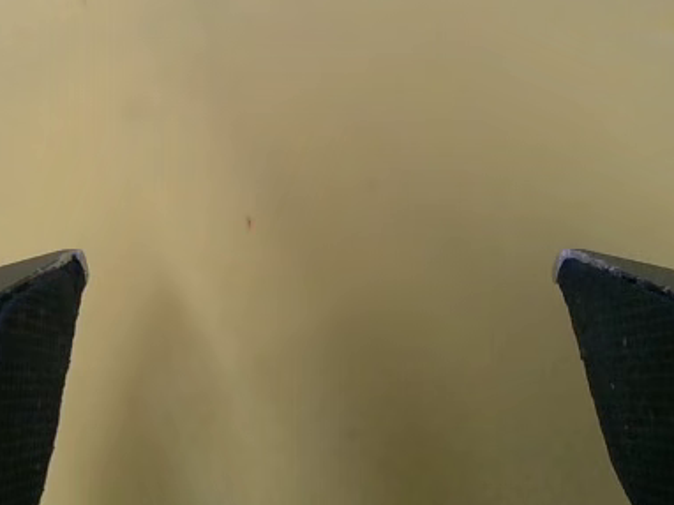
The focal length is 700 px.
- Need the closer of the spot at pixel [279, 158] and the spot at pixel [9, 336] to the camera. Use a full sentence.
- Comparing the spot at pixel [279, 158] and the spot at pixel [9, 336], the smaller distance from the camera belongs to the spot at pixel [9, 336].
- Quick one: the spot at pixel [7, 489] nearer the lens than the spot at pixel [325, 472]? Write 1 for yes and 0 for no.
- 1
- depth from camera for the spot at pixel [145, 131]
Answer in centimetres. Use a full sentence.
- The spot at pixel [145, 131] has a depth from the camera of 14.7 cm.
